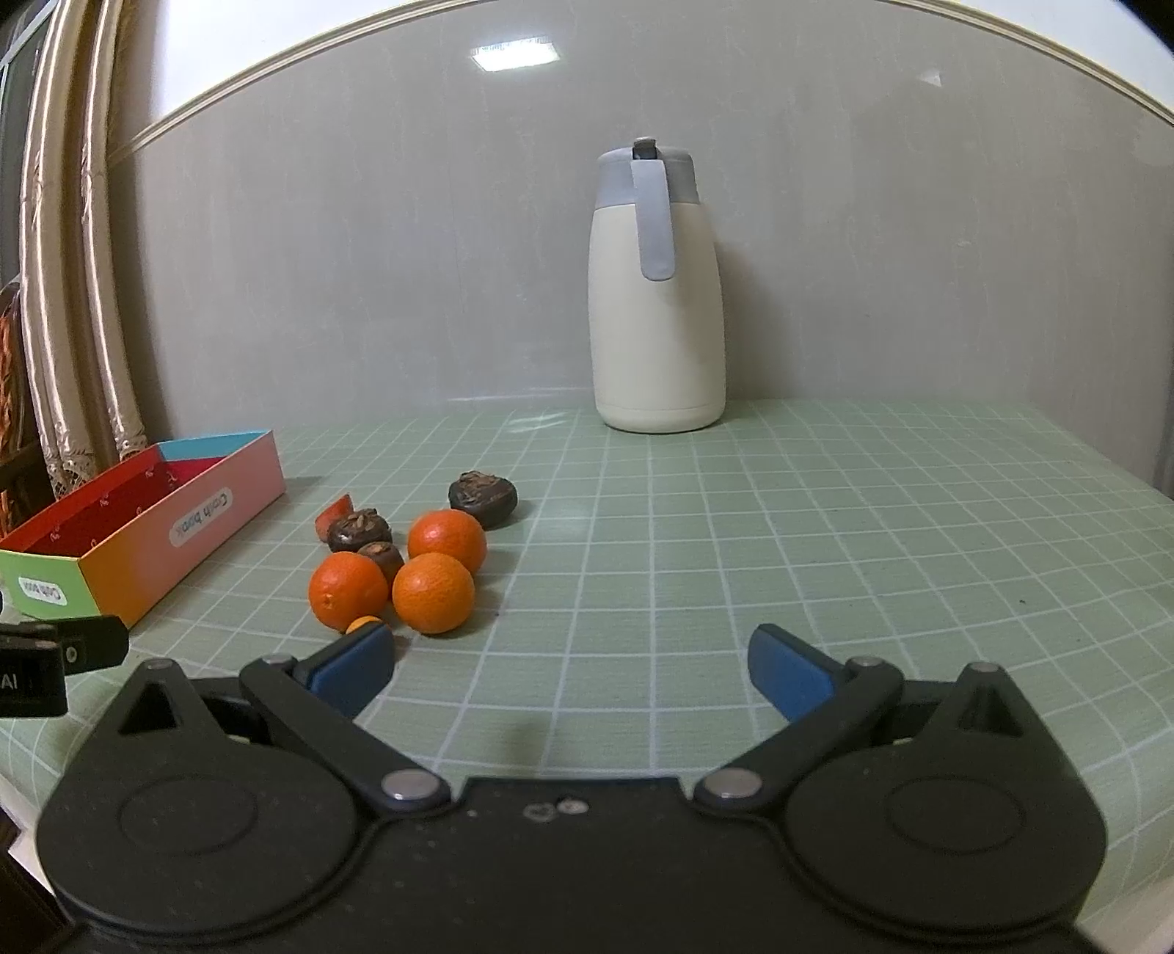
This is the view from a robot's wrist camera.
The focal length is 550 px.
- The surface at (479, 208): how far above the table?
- 243 millimetres
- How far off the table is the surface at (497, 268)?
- 167 millimetres
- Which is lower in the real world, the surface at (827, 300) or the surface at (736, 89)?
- the surface at (827, 300)
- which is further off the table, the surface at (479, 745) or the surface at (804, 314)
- the surface at (804, 314)
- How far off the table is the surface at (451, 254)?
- 192 millimetres
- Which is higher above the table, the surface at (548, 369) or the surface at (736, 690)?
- the surface at (548, 369)
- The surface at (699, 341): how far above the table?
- 84 millimetres
